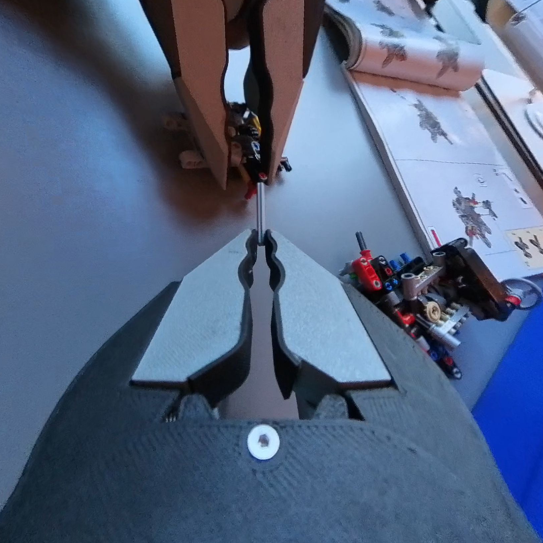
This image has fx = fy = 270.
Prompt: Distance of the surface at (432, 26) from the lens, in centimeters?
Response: 41.7

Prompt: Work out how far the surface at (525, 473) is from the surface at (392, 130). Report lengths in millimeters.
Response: 280

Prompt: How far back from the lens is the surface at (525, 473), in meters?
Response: 0.136

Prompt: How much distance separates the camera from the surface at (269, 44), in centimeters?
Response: 13.5

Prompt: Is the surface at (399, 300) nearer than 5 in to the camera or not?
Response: Nope

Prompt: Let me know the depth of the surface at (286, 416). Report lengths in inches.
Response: 6.0

